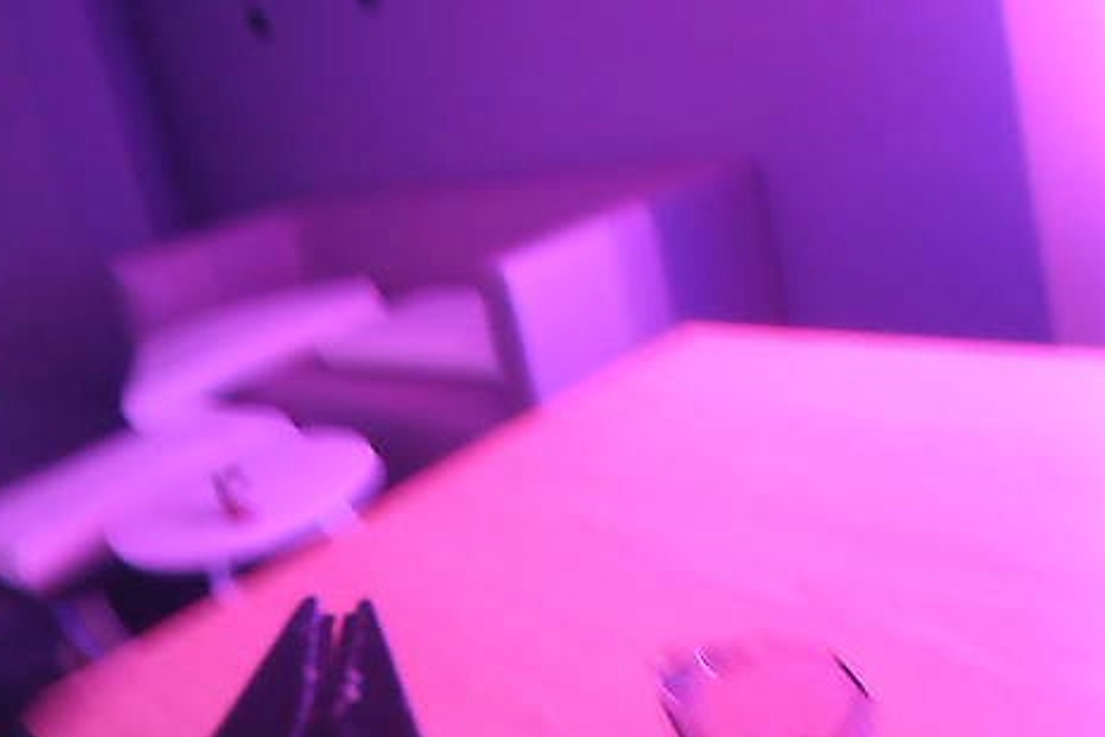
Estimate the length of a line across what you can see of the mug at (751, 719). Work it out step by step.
Real span: about 8.2 cm
Edge pixels: (668, 719), (870, 719)
Apparent span = 870 - 668 = 202 px
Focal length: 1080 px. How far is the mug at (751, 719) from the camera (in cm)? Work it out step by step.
Depth = focal length * real span / apparent span = 1080 * 8.2 / 202 = 43.8 cm
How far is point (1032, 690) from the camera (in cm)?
55.6
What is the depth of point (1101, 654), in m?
0.569
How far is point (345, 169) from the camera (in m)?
3.095
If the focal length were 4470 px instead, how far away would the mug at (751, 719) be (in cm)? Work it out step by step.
Depth = focal length * real span / apparent span = 4470 * 8.2 / 202 = 181.5 cm
